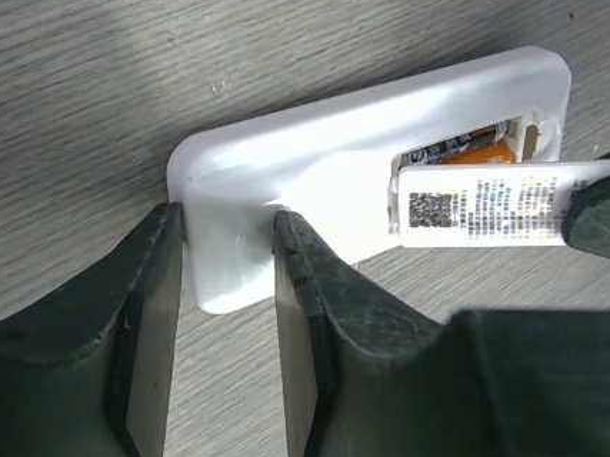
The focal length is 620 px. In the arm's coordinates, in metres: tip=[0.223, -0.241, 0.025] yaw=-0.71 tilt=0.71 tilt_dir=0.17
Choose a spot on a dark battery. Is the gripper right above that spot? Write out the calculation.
Dark battery: pixel (477, 139)
Where the gripper would land: (222, 220)
Error right in the image ≈ 0.079 m
Error up in the image ≈ 0.010 m
Image right, in the arm's axes = (cos(yaw), sin(yaw)) = (cos(-0.71), sin(-0.71)) = (0.758, -0.652)
Image up, in the arm's axes = (-sin(yaw), cos(yaw)) = (0.652, 0.758)
Move = error right × image right + error up × image up = 0.079 × (0.758, -0.652) + 0.010 × (0.652, 0.758) = (0.066, -0.044) m
Goal = tip + move = (0.223, -0.241) + (0.066, -0.044) = (0.289, -0.285) m
Distance to move = √(0.066² + (-0.044)²) = 0.079 m
Lined up (within 0.02 m)? 0.079 ≥ 0.02, so no
